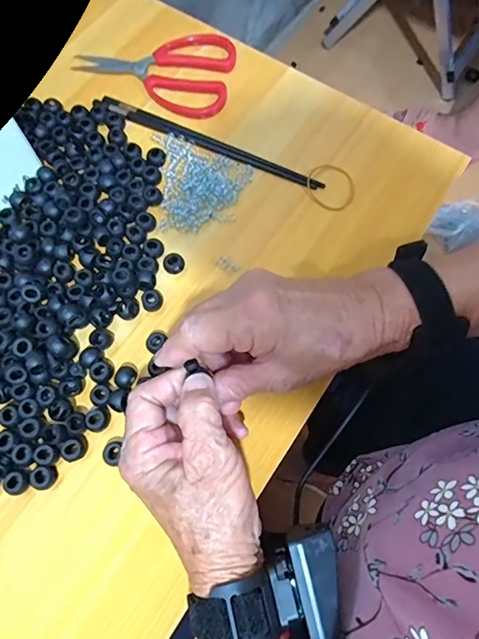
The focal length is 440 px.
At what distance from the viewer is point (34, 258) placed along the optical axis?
37.0cm

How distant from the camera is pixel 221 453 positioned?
0.249 meters

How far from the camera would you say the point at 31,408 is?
0.331 metres

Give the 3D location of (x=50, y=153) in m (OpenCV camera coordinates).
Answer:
(-0.174, -0.153, 0.414)

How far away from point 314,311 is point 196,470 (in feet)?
0.375

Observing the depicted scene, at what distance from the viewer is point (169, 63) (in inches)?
18.38

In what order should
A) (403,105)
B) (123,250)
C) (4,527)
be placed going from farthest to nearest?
(403,105) → (123,250) → (4,527)

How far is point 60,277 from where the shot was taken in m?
0.371

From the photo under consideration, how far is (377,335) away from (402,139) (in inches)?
10.42

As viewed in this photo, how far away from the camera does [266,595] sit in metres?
0.237

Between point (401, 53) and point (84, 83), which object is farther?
point (401, 53)

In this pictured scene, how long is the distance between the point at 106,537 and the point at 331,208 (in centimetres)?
33.4

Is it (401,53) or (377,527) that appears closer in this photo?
(377,527)

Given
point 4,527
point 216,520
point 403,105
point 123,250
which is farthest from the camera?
point 403,105

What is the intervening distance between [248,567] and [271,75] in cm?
45.6

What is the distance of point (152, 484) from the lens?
9.95 inches

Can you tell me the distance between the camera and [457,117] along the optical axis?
102.4cm

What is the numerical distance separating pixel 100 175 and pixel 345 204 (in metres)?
0.226

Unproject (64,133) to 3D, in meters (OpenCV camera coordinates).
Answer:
(-0.166, -0.176, 0.427)

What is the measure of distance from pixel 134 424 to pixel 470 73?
53.06 inches

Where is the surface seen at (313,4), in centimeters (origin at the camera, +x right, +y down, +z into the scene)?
(21.1, -88.8, 126.3)

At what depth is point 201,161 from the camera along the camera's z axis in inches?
16.44

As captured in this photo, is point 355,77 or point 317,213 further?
point 355,77
